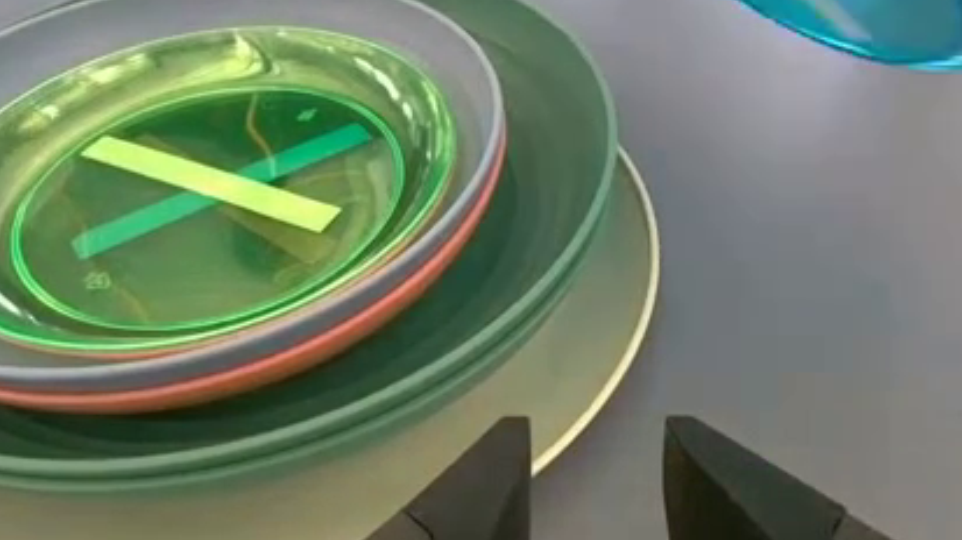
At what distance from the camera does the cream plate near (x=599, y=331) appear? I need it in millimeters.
about 236 millimeters
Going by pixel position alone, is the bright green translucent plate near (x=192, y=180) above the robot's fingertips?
yes
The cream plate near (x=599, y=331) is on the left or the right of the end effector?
right
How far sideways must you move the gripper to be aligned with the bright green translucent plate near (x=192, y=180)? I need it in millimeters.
118 millimeters left
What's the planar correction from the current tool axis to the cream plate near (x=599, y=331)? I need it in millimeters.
13 millimeters right, 30 millimeters down
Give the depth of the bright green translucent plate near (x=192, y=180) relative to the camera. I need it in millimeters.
about 243 millimeters
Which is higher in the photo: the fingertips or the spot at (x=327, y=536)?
the fingertips
